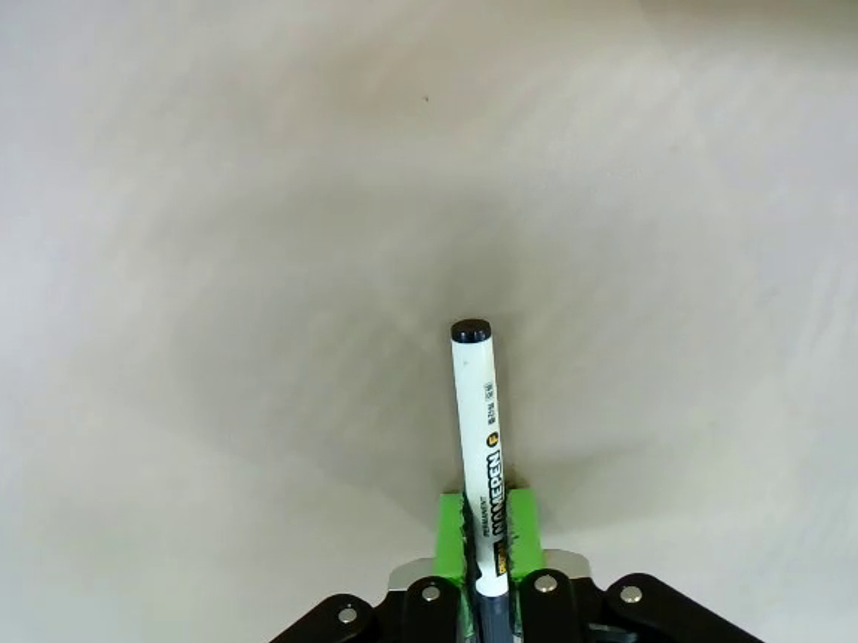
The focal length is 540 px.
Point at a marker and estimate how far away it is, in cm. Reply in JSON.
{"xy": [473, 358], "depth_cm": 13.1}
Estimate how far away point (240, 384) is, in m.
0.14
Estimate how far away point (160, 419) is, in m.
0.15
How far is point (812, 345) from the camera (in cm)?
13.8
